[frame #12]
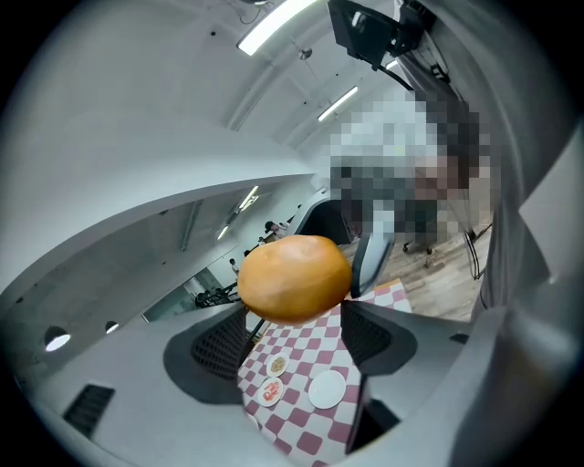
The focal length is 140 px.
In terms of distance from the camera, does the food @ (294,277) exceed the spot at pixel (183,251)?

nope

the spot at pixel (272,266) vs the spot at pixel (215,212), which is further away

the spot at pixel (215,212)

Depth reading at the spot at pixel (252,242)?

21.8 ft

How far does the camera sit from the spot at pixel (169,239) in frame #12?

12.9 ft

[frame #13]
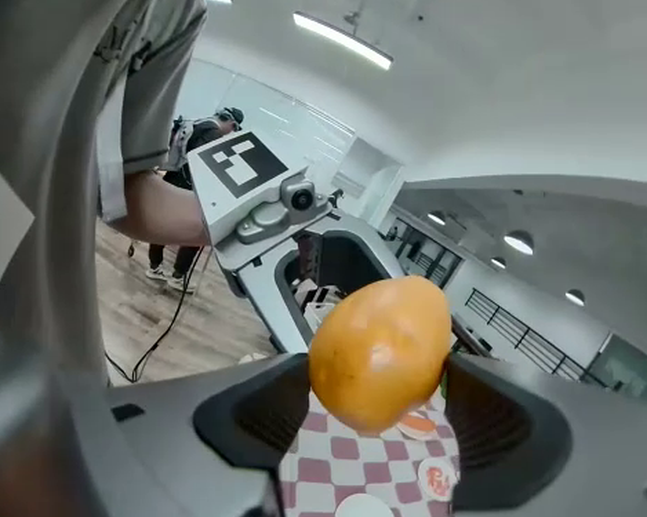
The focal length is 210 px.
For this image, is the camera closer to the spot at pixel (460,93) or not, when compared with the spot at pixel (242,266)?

nope

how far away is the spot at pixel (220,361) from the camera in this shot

4.6 ft

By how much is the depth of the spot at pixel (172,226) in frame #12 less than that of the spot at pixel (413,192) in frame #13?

6.9 ft

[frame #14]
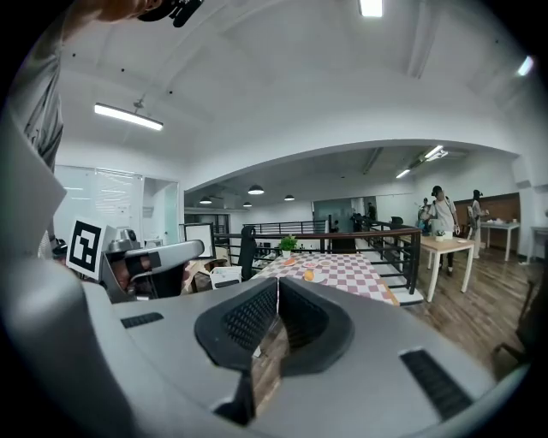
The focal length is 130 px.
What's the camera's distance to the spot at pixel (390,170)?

16.6 ft

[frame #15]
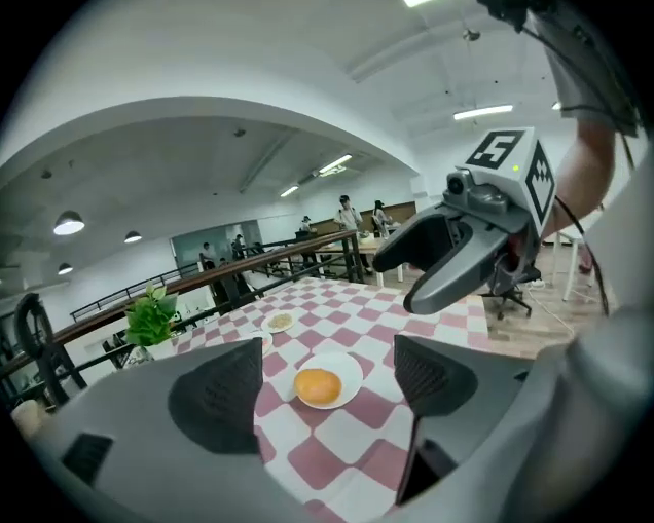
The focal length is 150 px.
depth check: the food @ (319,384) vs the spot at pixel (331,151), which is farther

the spot at pixel (331,151)

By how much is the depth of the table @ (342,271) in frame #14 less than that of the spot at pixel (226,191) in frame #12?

2.2 ft

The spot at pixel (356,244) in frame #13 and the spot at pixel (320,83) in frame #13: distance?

12.7 ft

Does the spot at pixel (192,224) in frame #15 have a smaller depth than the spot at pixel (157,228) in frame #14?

nope

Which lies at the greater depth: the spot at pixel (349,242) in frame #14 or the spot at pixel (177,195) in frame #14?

the spot at pixel (349,242) in frame #14

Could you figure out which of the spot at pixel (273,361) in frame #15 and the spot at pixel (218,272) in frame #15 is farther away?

the spot at pixel (218,272) in frame #15

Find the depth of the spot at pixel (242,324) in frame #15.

2.0 ft

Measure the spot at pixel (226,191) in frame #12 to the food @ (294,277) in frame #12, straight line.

6.2 ft

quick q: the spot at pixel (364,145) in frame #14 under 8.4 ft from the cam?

yep

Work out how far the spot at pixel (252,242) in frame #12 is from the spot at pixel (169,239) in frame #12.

11.9 ft

